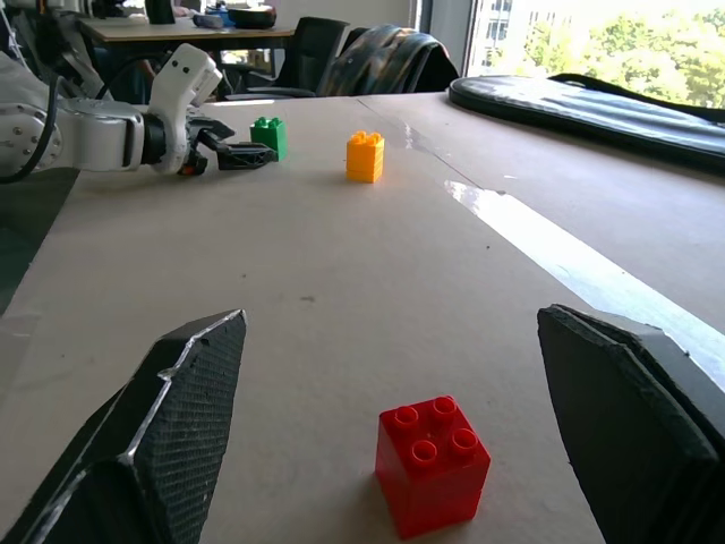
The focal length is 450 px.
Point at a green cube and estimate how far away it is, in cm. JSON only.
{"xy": [267, 130], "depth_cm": 49.8}
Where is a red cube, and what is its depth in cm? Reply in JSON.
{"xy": [432, 459], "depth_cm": 15.2}
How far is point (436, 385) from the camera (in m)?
0.23
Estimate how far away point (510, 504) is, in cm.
17.8
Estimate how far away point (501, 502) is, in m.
0.18
